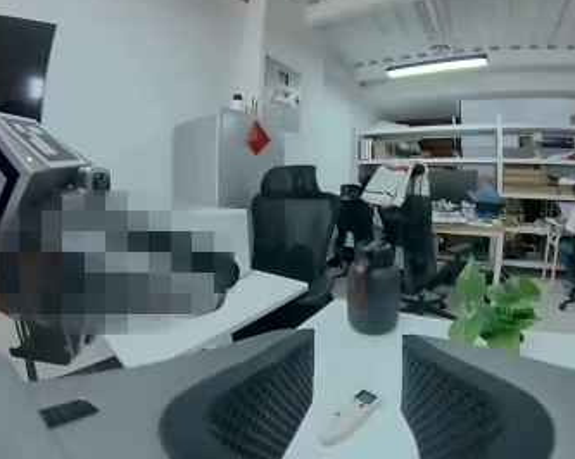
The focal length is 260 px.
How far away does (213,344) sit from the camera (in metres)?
0.634

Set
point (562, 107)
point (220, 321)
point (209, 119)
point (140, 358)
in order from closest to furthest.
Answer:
point (140, 358) < point (220, 321) < point (209, 119) < point (562, 107)

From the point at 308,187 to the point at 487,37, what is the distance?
115.50 inches

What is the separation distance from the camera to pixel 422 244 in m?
1.522

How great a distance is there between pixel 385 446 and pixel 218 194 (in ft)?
4.186

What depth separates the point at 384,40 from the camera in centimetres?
253.9

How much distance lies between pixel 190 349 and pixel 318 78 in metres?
2.624

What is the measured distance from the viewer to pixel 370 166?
3461mm

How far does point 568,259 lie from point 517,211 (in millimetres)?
1124

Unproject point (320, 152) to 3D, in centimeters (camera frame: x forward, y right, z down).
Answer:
(265.5, 32.3, -80.6)

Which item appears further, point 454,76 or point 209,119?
point 454,76

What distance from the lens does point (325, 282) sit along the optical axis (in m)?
1.067

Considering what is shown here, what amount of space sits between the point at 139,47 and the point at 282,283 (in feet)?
5.390

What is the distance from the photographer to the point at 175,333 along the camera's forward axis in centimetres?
64.4

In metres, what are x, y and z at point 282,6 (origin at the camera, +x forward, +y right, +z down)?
(1.890, -0.164, -1.959)

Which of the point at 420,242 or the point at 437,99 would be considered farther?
the point at 437,99

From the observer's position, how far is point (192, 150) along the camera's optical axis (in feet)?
4.938

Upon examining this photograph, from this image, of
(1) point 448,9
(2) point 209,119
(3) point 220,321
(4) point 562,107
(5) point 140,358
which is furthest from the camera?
(4) point 562,107

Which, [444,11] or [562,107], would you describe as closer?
[444,11]

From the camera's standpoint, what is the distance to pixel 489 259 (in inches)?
91.74

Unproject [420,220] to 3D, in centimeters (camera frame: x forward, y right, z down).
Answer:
(147.0, 81.7, -5.1)

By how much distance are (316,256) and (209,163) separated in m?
0.744

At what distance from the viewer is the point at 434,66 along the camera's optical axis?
2.179 meters
